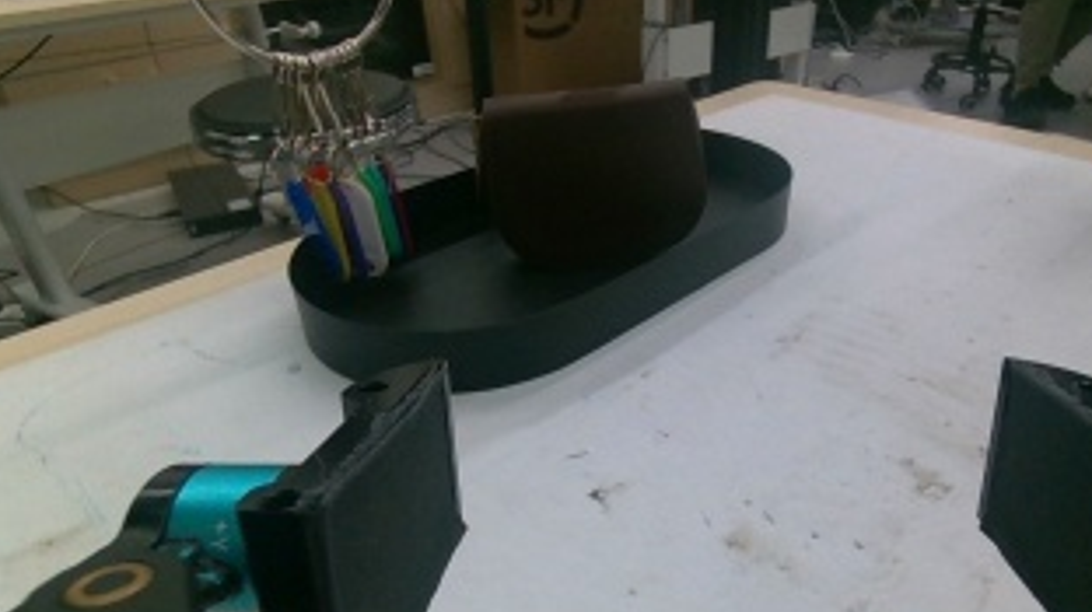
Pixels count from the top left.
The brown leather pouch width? Close to 106 mm.
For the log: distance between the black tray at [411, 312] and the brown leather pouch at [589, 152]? It's about 115 mm.
